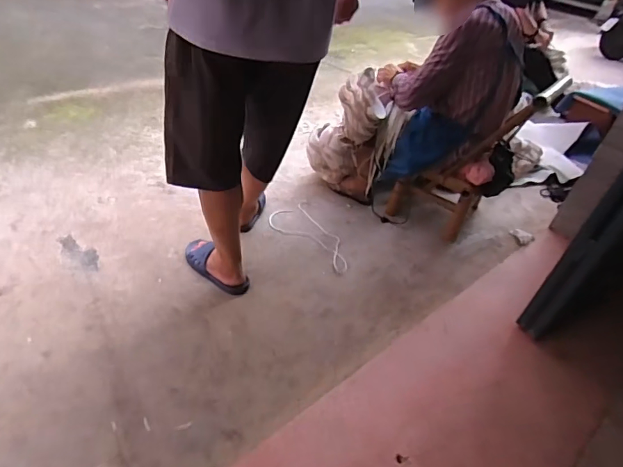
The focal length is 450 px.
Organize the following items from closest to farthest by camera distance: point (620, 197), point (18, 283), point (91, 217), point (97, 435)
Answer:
point (97, 435) < point (620, 197) < point (18, 283) < point (91, 217)

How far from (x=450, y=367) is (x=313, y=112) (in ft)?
5.861

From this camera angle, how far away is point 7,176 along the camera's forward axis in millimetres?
1787

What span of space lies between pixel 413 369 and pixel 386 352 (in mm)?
86

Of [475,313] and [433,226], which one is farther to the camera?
[433,226]

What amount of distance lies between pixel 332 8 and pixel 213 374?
36.24 inches

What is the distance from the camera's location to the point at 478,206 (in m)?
2.081

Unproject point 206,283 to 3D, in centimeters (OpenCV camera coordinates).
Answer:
(-33.0, 15.9, 142.3)

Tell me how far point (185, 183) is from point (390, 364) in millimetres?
749

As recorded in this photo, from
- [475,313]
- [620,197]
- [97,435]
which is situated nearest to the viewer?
[97,435]

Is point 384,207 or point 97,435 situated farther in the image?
point 384,207

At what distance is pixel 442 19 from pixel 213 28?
0.941 meters

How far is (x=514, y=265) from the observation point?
173.0 centimetres

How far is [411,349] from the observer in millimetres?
1318

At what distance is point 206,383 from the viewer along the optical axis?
1.127 metres

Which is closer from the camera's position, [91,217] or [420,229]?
[91,217]

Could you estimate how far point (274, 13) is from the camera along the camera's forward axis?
91.9 centimetres

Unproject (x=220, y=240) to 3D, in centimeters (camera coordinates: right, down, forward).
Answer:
(-26.8, 1.9, 132.4)

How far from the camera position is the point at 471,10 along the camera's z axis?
1.509 m

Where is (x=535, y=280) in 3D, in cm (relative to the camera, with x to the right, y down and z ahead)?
(80.3, 16.8, 161.8)

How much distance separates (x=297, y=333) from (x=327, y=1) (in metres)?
0.866

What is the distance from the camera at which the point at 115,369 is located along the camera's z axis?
113.2 centimetres

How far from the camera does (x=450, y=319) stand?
4.740 feet
